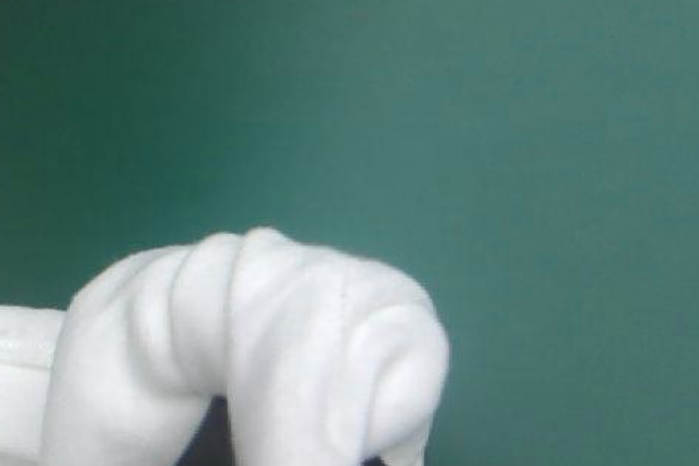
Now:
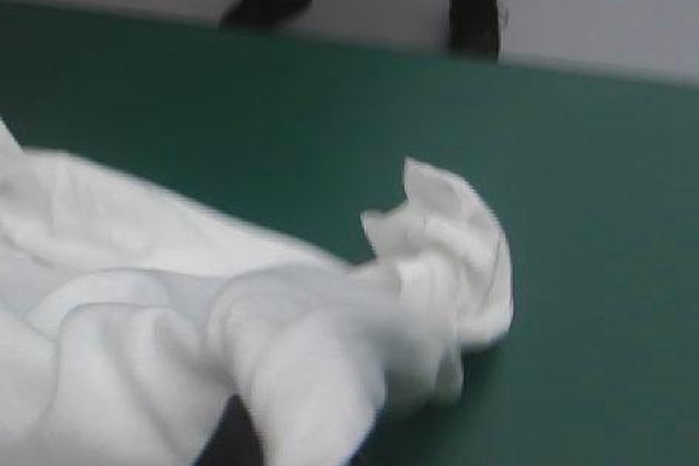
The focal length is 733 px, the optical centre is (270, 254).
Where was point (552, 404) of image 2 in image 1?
out of view
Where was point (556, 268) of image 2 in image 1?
[524, 270]
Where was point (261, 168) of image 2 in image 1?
out of view
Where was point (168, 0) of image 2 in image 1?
out of view
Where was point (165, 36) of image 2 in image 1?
out of view
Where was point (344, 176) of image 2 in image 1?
[73, 149]
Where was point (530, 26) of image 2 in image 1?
out of view
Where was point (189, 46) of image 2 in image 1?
out of view
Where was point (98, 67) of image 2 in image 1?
out of view
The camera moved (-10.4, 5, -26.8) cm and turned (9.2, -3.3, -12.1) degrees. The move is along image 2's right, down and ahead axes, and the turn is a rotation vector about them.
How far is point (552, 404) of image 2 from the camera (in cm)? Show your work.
In image 1: out of view, so can't triangulate
Depth ≈ 44.9 cm
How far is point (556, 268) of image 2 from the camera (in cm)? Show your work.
In image 1: (524, 270)
Lens distortion: small
With the camera's turn undone = (524, 270) rotated by (-9.2, 3.3, 12.1) degrees = (556, 450)
Shift in y = 450 − 268 = 182 px
Pixels from centre = 450 − 254 = 196 px
Depth = (focal length × move down − pixels from centre × move ahead) ÷ shift = (733 × 5 − 196 × (-26.8)) ÷ 182 = (3665 − (-5252.8)) ÷ 182 = 8917.8 ÷ 182 = 49.0 cm
